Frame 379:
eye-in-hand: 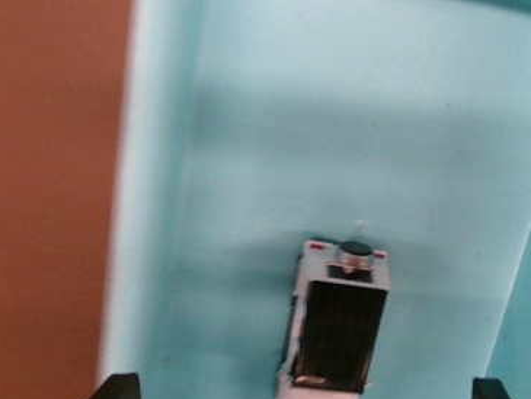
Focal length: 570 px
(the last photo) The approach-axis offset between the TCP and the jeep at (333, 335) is 0.143 meters.
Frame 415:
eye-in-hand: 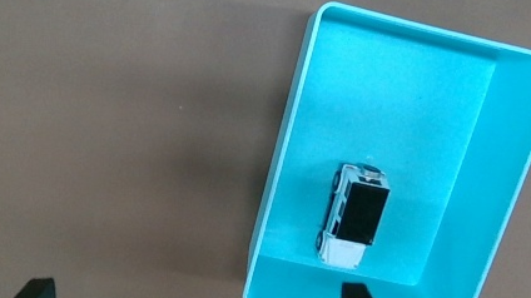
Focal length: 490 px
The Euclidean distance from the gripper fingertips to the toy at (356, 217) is 0.402 meters.
